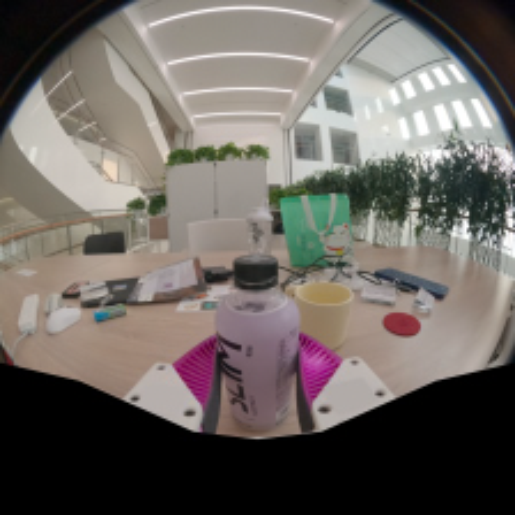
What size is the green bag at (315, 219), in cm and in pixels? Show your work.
Physical span ≈ 21.7 cm
Edge pixels: (313, 195), (319, 257)
Span in the image = √((319 - 313)² + (257 - 195)²) = 62 px
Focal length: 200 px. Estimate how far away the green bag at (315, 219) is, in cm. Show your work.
Depth = focal length × physical span / span in the image = 200 × 21.7 / 62 = 70.0 cm
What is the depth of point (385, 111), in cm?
355.2
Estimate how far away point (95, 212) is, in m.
3.01
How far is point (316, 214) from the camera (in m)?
0.66
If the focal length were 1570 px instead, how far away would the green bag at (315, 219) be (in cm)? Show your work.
Depth = focal length × physical span / span in the image = 1570 × 21.7 / 62 = 549.5 cm
